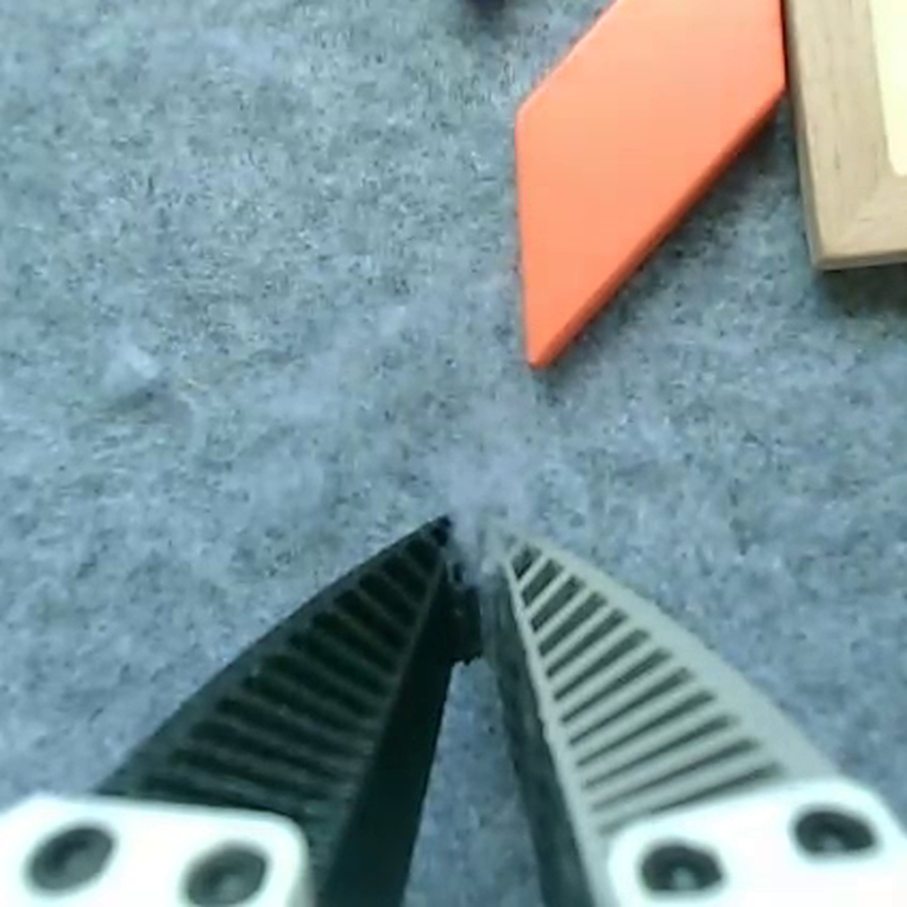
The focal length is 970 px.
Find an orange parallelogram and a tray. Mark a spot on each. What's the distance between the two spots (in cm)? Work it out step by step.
Orange parallelogram: at (655, 116), depth ≈ 12.6 cm
Tray: at (860, 200), depth ≈ 12.5 cm
Gap in the image plane ≈ 2.9 cm
Depth gap = 12.6 − 12.5 = 0.1 cm
Total distance = √(gap in the image plane² + depth gap²) = √(2.9² + 0.1²) = 2.9 cm
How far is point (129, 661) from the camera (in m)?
0.141
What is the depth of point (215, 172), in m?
0.144
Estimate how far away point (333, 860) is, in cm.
7.6
